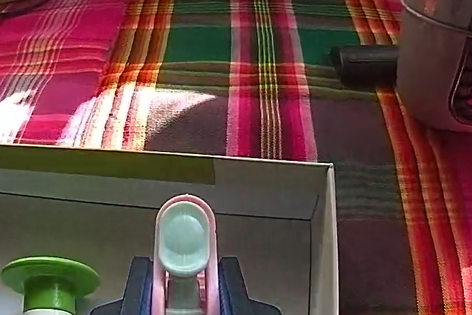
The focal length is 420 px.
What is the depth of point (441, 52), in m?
0.136
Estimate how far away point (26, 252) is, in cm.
15.8
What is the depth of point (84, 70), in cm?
22.6
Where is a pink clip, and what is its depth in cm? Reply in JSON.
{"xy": [184, 260], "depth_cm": 10.9}
